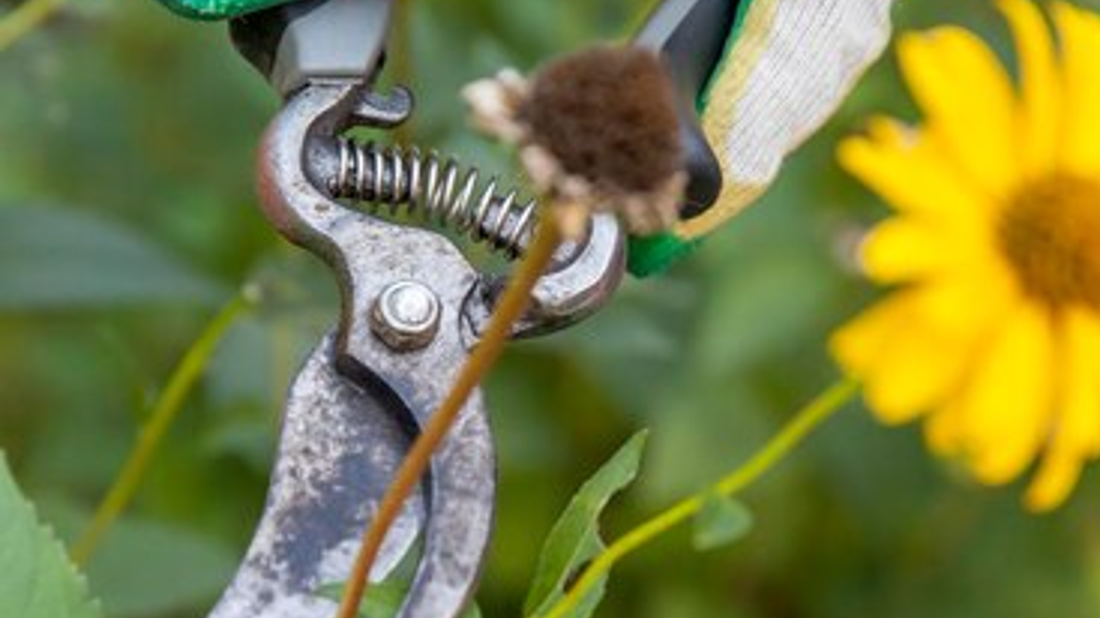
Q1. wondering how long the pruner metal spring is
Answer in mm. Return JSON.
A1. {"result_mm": 36}

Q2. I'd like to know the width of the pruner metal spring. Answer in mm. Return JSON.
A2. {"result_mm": 11}

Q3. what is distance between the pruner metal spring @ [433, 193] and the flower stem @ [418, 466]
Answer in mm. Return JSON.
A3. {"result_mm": 88}

